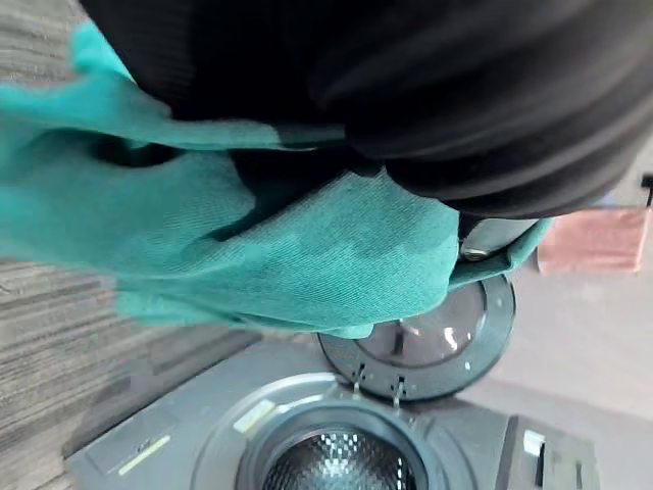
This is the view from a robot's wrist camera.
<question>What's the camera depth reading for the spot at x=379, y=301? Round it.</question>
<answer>9 centimeters.</answer>
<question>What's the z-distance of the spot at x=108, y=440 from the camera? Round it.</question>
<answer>53 centimeters.</answer>
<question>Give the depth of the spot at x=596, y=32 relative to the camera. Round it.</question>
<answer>4 centimeters.</answer>
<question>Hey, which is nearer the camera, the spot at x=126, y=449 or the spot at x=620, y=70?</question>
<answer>The spot at x=620, y=70.</answer>
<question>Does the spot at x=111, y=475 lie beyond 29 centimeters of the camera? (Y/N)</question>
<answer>Y.</answer>
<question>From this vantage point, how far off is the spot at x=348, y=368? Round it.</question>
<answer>71 centimeters.</answer>
